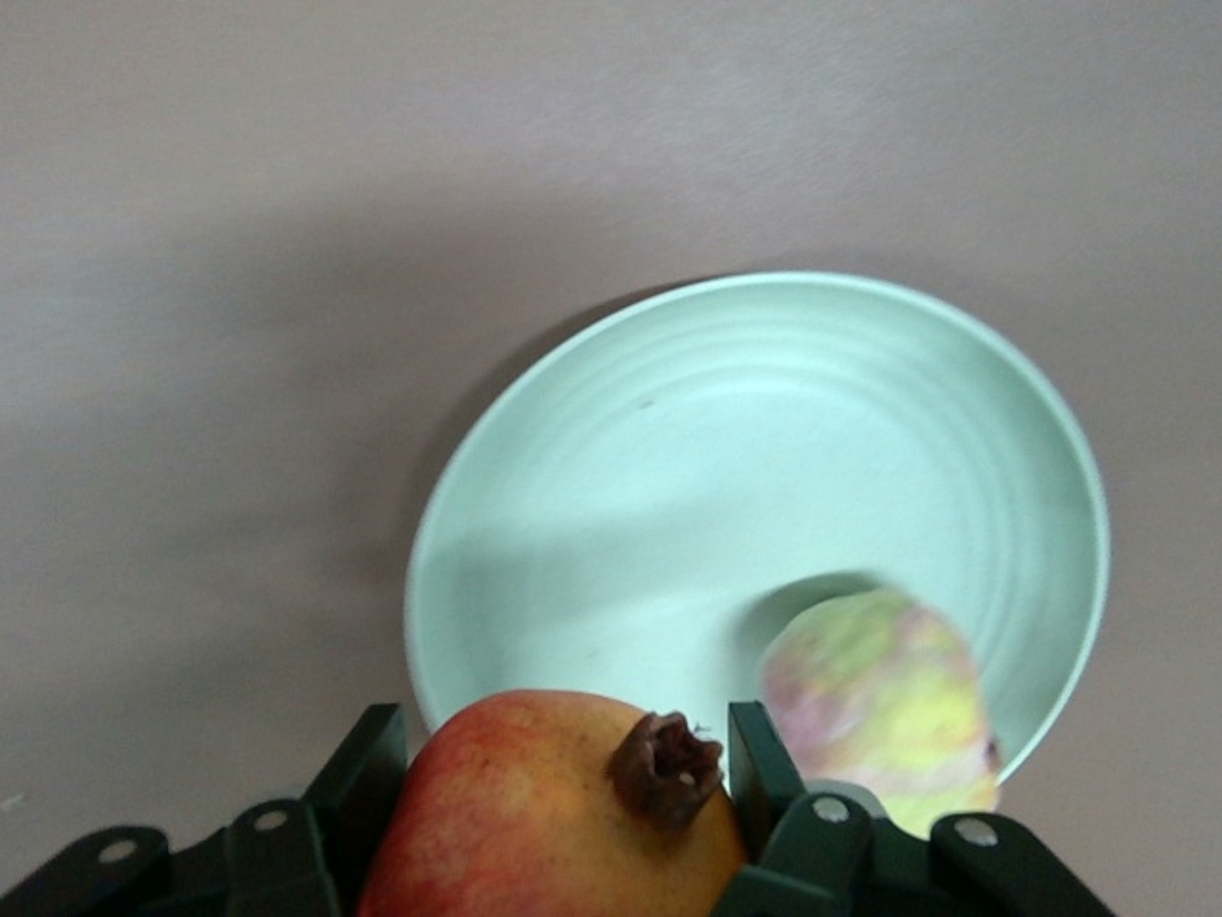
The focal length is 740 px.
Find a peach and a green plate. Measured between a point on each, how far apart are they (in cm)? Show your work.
Peach: at (883, 713), depth ≈ 20.2 cm
Green plate: at (764, 461), depth ≈ 24.2 cm
Offset across the image ≈ 7.4 cm
Depth offset = 24.2 - 20.2 = 4.0 cm
Distance = √(offset across the image² + depth offset²) = √(7.4² + 4.0²) = 8.4 cm
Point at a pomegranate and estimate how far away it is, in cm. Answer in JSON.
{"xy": [556, 812], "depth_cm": 11.1}
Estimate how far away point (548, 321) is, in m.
0.227
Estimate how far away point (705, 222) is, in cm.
22.0
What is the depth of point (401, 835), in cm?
11.3
